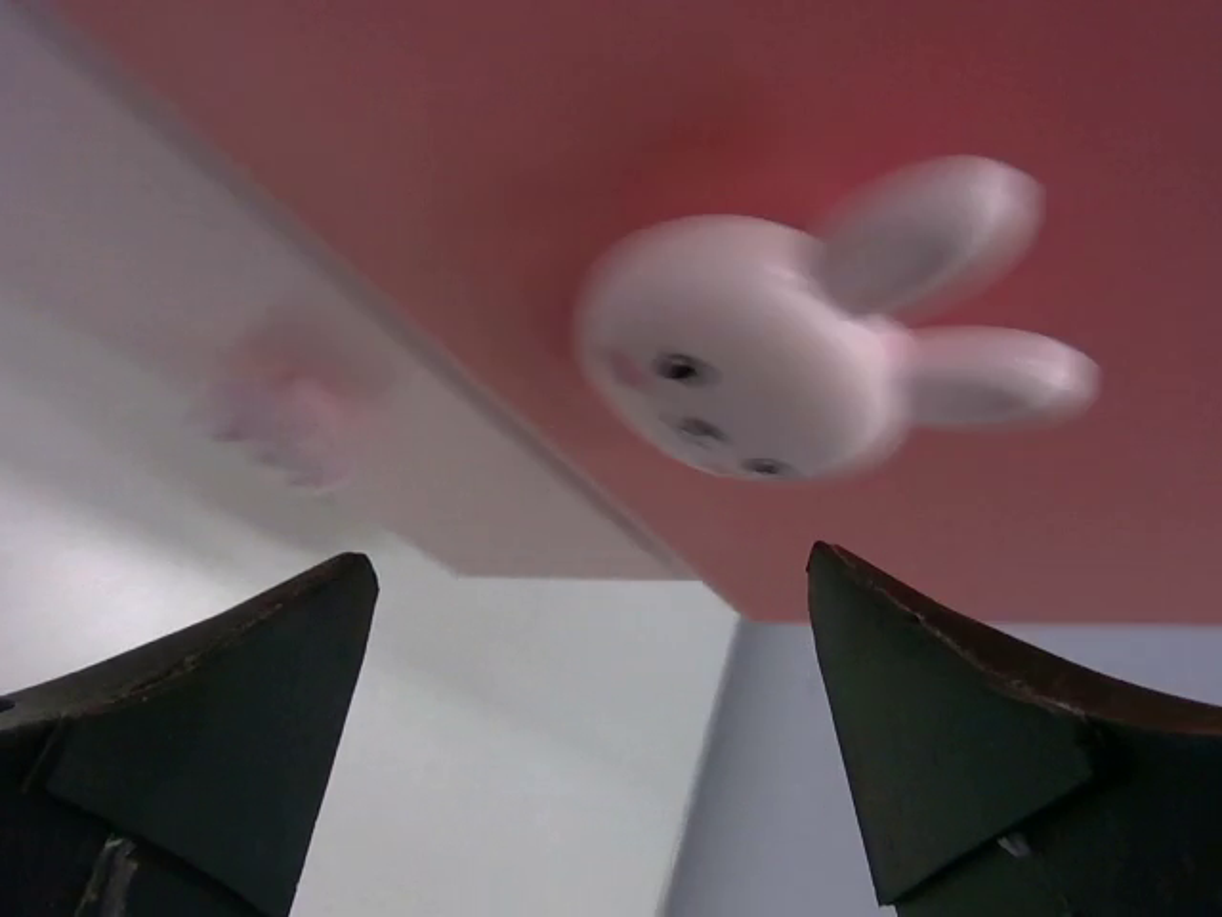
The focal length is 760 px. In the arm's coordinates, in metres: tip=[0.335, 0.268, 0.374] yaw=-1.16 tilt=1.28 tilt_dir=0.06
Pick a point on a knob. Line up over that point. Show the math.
Knob: at (764, 373)
Where the gripper would land: (88, 617)
Offset right in the picture ≈ -0.027 m, after correcting for the viewing angle (in raw pixels, the point is right of the landing spot)
Offset up in the picture ≈ 0.017 m
Picture right, in the arm's axes = (cos(yaw), sin(yaw)) = (cos(-1.16), sin(-1.16)) = (0.399, -0.917)
Picture up, in the arm's axes = (-sin(yaw), cos(yaw)) = (0.917, 0.399)
Move = offset right · picture right + offset up · picture up = -0.027 · (0.399, -0.917) + 0.017 · (0.917, 0.399) = (0.005, 0.032) m
New position = tip + move = (0.335, 0.268) + (0.005, 0.032) = (0.340, 0.300) m
Length of the move = √(0.005² + 0.032²) = 0.032 m
Lined up already (within 0.02 m)? 0.032 ≥ 0.02, so no
